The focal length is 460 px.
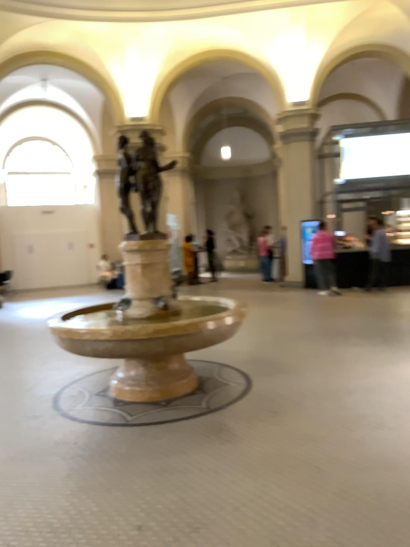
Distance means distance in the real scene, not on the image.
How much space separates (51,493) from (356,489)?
5.88 feet

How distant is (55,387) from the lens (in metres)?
4.80

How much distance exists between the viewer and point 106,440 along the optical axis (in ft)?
11.3

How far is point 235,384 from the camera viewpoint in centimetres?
449

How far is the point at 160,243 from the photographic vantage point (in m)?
4.50

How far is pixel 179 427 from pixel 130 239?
182cm

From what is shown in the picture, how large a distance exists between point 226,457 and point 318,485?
0.65m

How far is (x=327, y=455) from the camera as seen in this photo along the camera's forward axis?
3.03 metres

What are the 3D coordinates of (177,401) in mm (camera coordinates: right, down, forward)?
(-258, 1168, 4148)

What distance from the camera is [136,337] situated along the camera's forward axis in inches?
145

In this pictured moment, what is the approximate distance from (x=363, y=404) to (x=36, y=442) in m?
2.64

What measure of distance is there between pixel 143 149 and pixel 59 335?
1.95 meters

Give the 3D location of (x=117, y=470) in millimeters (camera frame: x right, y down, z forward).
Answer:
(-574, 1287, 2994)

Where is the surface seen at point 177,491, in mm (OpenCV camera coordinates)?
(-168, 1286, 2701)

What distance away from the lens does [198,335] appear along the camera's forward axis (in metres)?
3.84

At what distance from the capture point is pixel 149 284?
4.45 m

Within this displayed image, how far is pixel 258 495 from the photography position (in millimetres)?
2611

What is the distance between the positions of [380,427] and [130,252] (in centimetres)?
263
